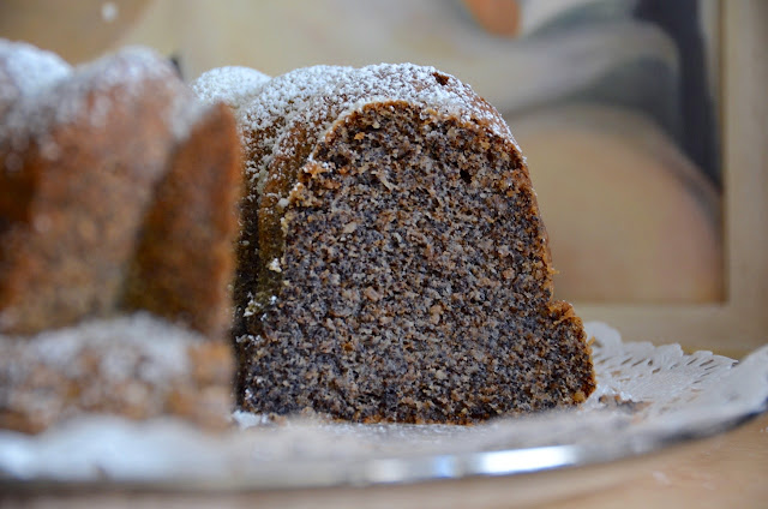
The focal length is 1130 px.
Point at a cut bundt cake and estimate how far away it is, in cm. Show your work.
Pixel: (395, 256)
Endpoints: (283, 76), (496, 414)
Span in pixels = sqrt((496 - 283)^2 + (414 - 76)^2) = 400 px
Actual span: about 10.5 cm
Distance from the camera = focal length * actual span / span in pixels = 1130 * 10.5 / 400 = 29.7 cm
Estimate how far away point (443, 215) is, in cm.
29.7
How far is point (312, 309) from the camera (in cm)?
28.9
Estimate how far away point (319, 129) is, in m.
0.29
